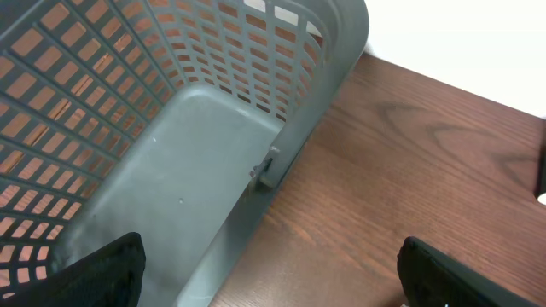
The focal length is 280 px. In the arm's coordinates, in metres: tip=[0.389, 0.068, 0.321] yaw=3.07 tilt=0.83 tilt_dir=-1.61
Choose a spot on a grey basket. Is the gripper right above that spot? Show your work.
Grey basket: pixel (194, 82)
Going straight down, the gripper lands at: (280, 259)
Offset right in the picture ≈ -0.144 m
Offset up in the picture ≈ 0.272 m
Picture right, in the arm's axes = (cos(yaw), sin(yaw)) = (cos(3.07), sin(3.07)) = (-0.997, 0.072)
Picture up, in the arm's axes = (-sin(yaw), cos(yaw)) = (-0.072, -0.997)
Move = offset right × picture right + offset up × picture up = -0.144 × (-0.997, 0.072) + 0.272 × (-0.072, -0.997) = (0.124, -0.282) m
Target = tip + move = (0.389, 0.068) + (0.124, -0.282) = (0.513, -0.214) m
Length of the move = √(0.124² + (-0.282)²) = 0.308 m
Lined up (within 0.02 m)? 0.308 ≥ 0.02, so no
